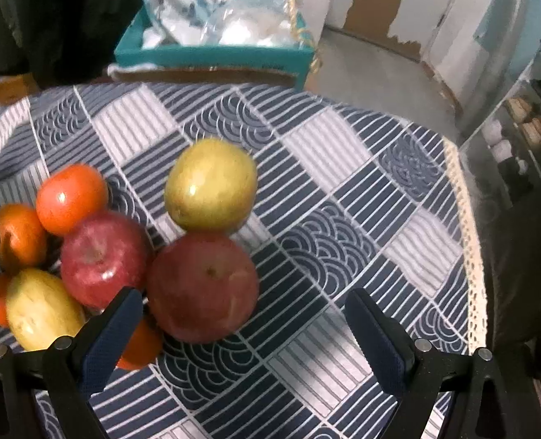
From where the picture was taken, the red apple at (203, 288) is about 13.7 cm away.
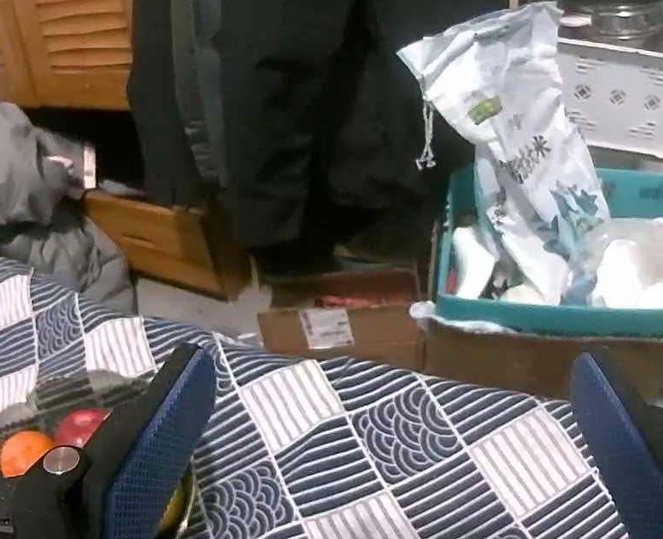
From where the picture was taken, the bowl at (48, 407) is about 48.8 cm away.
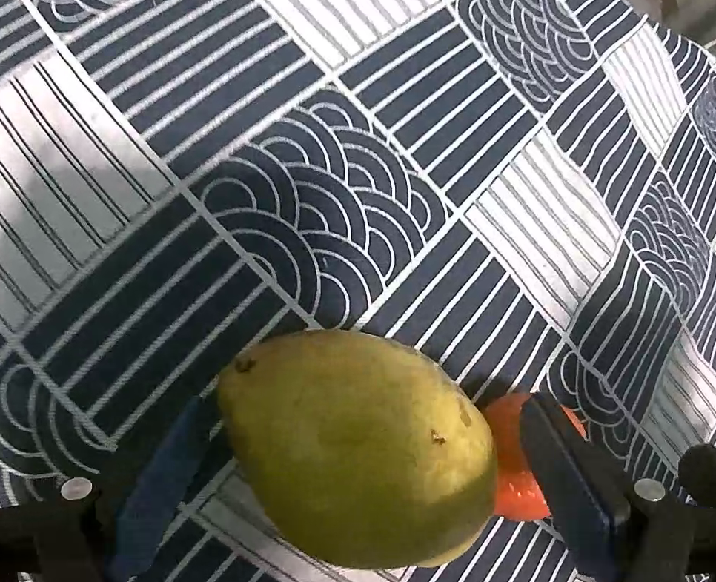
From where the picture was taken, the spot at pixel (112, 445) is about 11.7 cm away.
